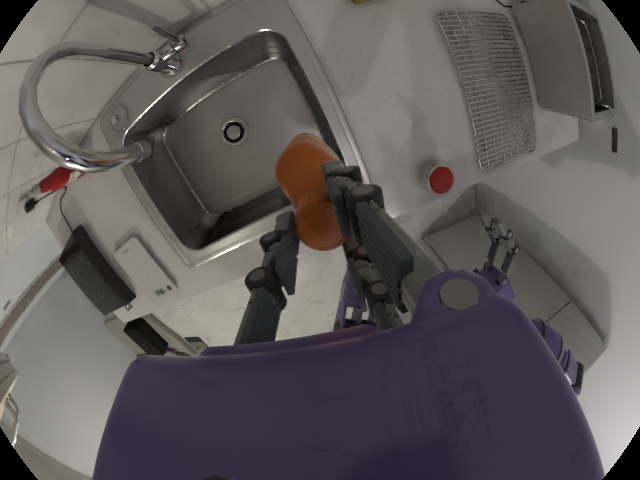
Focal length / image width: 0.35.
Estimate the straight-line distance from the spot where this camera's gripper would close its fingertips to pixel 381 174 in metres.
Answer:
0.364

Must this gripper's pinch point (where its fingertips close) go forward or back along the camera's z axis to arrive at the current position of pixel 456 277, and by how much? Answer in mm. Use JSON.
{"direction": "back", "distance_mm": 111}

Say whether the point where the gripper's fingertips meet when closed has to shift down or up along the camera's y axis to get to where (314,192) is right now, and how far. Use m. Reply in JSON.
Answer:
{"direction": "up", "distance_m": 0.026}

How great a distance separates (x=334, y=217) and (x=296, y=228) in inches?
1.02

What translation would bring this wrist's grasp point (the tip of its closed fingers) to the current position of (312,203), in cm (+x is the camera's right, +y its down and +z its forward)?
(-0.2, -1.6, -0.9)

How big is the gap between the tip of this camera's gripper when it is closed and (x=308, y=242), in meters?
0.011

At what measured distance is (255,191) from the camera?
2.083ft

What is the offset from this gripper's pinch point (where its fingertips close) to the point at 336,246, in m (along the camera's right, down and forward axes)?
(0.014, 0.011, 0.007)

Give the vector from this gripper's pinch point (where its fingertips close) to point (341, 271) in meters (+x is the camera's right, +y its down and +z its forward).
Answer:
(0.173, 0.257, 1.611)

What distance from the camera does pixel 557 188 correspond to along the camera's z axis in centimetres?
61.3

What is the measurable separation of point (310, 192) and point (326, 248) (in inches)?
1.61

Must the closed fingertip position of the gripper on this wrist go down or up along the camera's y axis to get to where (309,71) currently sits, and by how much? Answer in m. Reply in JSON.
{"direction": "up", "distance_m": 0.312}

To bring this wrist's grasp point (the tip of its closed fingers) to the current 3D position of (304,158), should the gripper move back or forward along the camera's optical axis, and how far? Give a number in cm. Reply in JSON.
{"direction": "forward", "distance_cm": 3.9}

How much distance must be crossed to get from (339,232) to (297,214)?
3.0 cm

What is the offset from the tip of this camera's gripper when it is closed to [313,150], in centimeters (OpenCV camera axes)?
(-0.4, -7.6, 4.8)

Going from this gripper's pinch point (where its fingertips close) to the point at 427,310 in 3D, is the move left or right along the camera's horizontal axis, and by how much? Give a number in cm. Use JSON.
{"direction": "right", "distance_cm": 2.0}

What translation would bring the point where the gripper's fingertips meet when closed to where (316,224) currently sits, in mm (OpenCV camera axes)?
(0, -3, -2)

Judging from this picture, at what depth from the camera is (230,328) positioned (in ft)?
6.914

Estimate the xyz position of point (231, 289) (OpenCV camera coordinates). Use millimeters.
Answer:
(-773, 432, 1813)

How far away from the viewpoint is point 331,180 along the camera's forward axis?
10.6 cm
